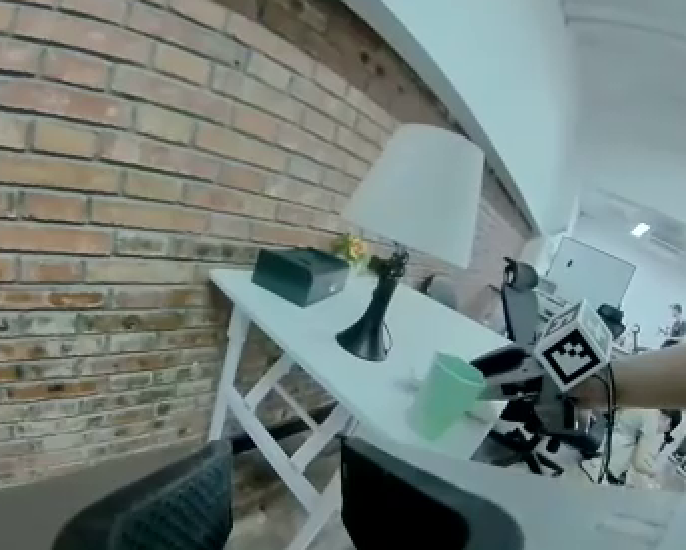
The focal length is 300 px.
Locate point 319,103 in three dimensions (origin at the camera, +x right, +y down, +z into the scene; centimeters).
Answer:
(-4.6, -42.9, 70.6)

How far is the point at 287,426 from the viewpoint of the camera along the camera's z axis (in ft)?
3.878

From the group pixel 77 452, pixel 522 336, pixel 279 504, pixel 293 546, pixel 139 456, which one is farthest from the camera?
pixel 522 336

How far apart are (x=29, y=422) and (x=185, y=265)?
0.539 metres

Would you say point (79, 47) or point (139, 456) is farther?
point (139, 456)

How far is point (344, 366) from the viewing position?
17.86 inches

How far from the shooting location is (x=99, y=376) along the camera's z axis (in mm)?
533

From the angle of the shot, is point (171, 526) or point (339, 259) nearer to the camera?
point (171, 526)

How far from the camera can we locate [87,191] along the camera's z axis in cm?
41.2

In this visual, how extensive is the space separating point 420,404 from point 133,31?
28.75 inches

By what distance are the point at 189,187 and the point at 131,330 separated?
1.119 ft

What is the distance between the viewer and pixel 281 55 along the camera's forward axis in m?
0.584

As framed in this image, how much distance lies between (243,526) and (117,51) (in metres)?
1.247

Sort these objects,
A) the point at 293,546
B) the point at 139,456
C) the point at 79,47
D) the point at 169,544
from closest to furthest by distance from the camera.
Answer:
the point at 169,544, the point at 79,47, the point at 293,546, the point at 139,456

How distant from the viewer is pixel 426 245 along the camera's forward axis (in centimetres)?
39.5

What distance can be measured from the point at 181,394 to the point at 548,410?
2.701ft

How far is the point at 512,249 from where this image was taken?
281.0 cm

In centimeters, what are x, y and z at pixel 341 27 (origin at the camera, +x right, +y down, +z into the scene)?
(2.0, -62.5, 65.8)

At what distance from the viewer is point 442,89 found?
2.967ft

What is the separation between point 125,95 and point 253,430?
690 mm

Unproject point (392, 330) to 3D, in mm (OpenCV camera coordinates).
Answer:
(111, 122, 678)

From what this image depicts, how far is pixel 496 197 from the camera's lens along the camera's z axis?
190.6 cm

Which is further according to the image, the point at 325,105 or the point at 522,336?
the point at 522,336
